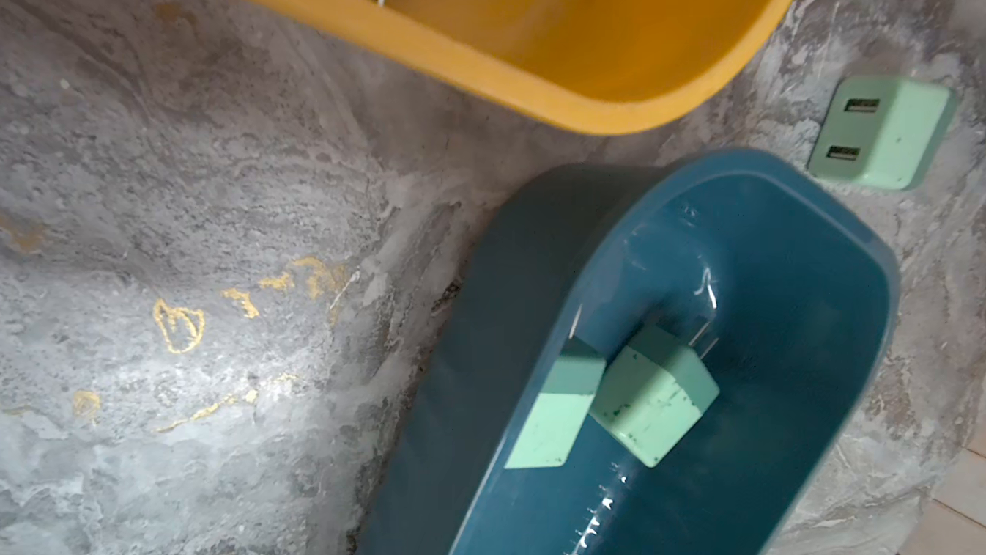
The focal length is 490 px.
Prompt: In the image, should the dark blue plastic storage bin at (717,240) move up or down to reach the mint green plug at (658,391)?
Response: Down

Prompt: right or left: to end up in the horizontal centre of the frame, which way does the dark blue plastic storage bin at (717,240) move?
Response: Left

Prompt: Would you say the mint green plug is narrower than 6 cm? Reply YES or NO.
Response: YES

